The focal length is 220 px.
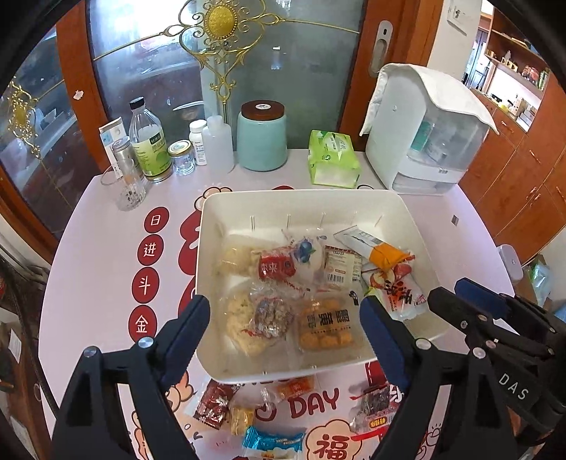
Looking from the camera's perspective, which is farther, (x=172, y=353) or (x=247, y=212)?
(x=247, y=212)

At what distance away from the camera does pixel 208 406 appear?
193 mm

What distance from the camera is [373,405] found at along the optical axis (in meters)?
0.200

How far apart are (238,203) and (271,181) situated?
15.2 centimetres

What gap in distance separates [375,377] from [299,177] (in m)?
0.405

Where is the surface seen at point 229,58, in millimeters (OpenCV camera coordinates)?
(-110, -358, 342)

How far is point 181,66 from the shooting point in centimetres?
32.8

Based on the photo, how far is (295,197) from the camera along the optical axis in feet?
1.059

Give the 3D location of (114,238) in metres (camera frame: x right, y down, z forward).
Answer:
(-0.334, 0.013, 0.339)

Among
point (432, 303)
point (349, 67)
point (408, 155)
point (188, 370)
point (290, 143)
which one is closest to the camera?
point (432, 303)

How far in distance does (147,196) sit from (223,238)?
22.3 centimetres

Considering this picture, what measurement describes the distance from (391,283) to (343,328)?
98 millimetres

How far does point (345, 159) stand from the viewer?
409 mm

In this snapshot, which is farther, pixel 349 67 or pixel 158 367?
pixel 349 67

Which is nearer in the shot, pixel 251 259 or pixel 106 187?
pixel 251 259

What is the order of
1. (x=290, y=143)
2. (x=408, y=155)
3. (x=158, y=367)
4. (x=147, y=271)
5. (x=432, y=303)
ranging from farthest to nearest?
(x=290, y=143) → (x=408, y=155) → (x=147, y=271) → (x=432, y=303) → (x=158, y=367)

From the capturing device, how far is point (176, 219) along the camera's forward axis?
1.231ft

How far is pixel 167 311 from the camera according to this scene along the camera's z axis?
0.277 metres

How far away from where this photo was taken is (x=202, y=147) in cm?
42.2

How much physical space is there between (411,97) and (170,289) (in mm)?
529

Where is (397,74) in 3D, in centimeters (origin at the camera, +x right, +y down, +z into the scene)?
(22.5, -31.2, 30.7)

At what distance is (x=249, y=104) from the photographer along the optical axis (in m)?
0.388

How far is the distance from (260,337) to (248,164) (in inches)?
13.61
